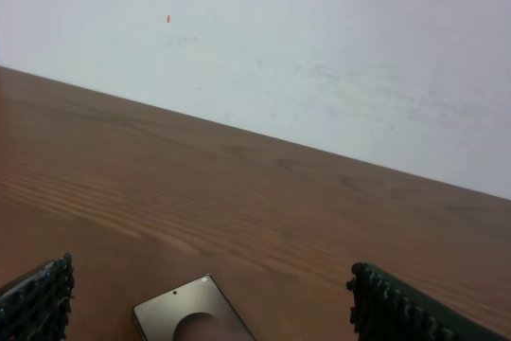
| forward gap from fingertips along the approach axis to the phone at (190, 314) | 10.4 cm |
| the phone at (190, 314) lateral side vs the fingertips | left |
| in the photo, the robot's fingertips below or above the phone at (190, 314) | above |
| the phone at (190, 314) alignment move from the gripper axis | left: 2.3 cm / down: 14.4 cm |
